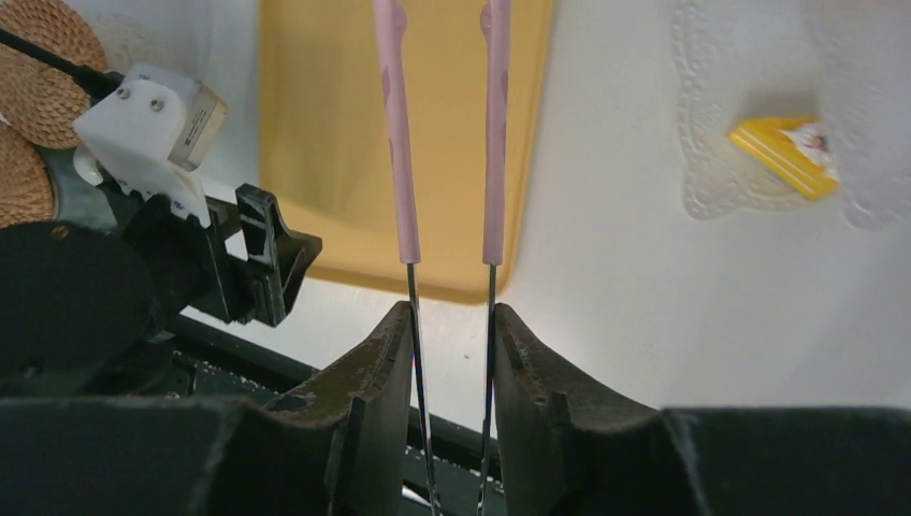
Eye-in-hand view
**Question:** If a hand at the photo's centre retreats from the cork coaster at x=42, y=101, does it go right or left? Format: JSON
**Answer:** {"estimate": "right"}

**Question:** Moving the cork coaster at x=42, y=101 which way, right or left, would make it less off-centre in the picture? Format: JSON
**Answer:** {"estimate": "right"}

